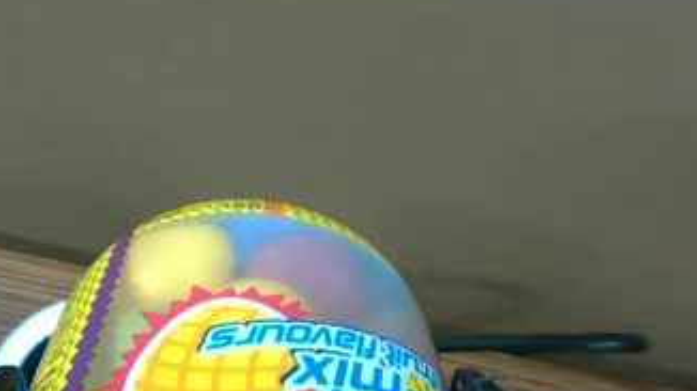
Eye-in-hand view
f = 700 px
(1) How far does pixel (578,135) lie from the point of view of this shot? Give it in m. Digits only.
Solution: 0.212
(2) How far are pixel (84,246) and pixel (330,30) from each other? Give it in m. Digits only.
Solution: 0.159
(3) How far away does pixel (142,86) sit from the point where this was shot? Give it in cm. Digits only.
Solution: 21.8
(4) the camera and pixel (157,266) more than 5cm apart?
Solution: Yes.
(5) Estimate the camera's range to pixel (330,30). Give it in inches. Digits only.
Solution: 7.7
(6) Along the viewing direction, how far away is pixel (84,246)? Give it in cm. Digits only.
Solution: 28.8
